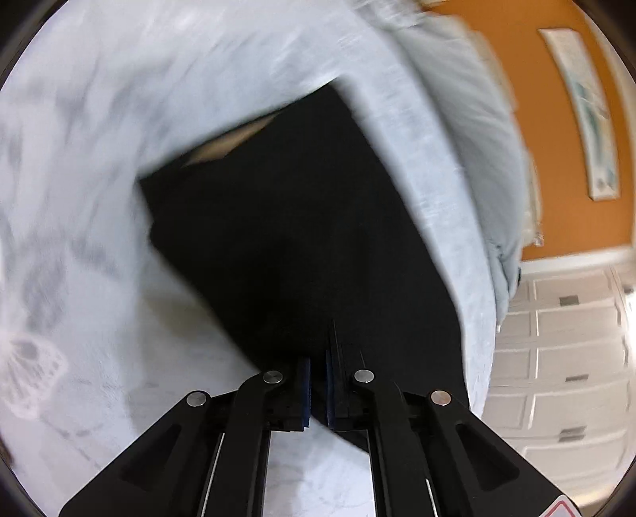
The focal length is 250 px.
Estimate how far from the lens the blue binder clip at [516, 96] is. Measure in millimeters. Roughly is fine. I can't tell, because I don't see any blue binder clip.
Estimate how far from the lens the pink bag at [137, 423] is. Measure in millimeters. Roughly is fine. I can't see the pink bag here.
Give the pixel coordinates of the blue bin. The camera can't see the blue bin from here.
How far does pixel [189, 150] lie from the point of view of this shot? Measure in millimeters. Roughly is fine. 103 millimeters
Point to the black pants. [286, 238]
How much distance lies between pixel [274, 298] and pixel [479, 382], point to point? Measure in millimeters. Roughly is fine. 938 millimeters
